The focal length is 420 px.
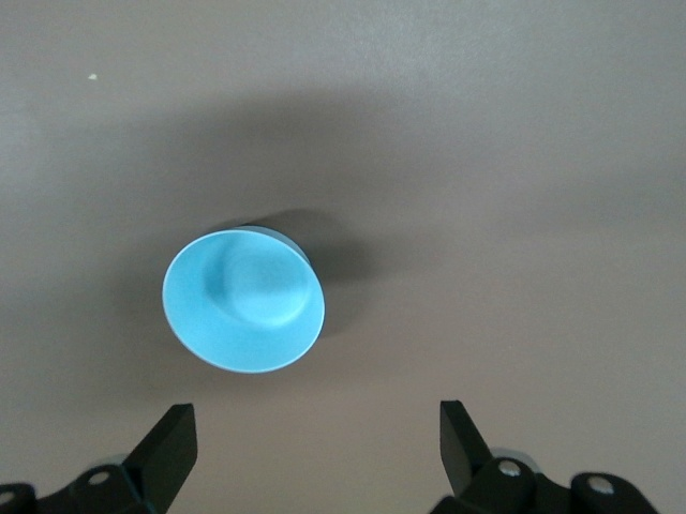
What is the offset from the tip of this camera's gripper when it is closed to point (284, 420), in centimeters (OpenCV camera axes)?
(-5.0, 10.1, 24.7)

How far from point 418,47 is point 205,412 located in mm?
374

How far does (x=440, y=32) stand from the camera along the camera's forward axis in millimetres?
278

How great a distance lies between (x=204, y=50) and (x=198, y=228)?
0.431 ft

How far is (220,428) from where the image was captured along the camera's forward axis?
416mm

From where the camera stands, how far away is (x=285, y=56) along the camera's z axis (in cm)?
28.5

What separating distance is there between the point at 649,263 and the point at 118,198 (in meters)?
0.435

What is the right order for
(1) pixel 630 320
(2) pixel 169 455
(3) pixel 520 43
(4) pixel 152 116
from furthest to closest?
(1) pixel 630 320 > (4) pixel 152 116 > (3) pixel 520 43 > (2) pixel 169 455

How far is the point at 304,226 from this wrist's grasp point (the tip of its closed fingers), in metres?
0.191

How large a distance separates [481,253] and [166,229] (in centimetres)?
25.7

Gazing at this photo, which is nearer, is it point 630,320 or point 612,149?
point 612,149

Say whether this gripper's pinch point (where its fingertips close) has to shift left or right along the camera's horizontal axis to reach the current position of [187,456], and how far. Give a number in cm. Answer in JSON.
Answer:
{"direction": "left", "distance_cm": 4.4}

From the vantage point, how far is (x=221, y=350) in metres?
0.343

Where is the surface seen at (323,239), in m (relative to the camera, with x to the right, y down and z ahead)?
(-0.018, -0.016, 0.337)

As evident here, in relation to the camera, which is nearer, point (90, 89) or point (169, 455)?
point (169, 455)

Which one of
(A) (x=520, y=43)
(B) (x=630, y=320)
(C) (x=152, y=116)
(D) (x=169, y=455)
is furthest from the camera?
(B) (x=630, y=320)

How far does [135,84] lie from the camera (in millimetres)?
293

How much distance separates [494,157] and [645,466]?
1.226ft

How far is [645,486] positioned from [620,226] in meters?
0.308

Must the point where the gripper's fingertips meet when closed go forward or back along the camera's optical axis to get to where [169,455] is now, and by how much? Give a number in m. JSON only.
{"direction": "back", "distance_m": 0.037}

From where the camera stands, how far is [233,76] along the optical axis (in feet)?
0.953

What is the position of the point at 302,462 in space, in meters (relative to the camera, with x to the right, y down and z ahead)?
(-0.045, 0.213, 0.432)

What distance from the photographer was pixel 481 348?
37.5cm

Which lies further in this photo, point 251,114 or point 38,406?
point 38,406

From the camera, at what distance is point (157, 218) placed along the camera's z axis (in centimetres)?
33.2

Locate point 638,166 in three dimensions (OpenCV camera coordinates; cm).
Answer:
(22.1, -7.0, 31.1)

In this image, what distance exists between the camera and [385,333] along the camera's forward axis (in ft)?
1.217
